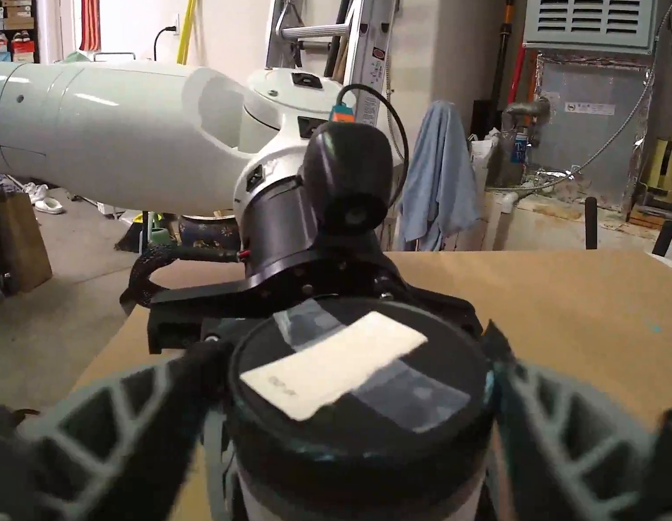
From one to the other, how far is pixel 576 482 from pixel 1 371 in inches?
71.33

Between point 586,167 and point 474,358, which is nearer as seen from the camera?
point 474,358

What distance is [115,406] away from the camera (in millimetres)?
85

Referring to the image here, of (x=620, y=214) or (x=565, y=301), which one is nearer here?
(x=565, y=301)

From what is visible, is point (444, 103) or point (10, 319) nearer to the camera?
point (444, 103)

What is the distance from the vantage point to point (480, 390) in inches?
3.83

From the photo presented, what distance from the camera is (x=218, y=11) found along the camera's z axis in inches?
77.51

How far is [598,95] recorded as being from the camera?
3.962ft

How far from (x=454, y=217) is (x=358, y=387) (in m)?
1.127

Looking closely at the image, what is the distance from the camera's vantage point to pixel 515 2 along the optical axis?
5.038 feet

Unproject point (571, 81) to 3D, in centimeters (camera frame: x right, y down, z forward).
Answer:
(73.8, -55.4, 124.4)

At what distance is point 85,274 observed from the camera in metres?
2.059

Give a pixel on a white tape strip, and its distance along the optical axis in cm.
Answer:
(330,365), 10.5 cm

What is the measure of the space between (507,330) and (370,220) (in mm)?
162

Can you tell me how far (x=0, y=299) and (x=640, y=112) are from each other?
258.3cm

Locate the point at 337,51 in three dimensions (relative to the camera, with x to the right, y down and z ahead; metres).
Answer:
(0.006, -0.761, 1.496)

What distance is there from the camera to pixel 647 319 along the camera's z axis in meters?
0.291

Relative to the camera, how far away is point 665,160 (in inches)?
47.34
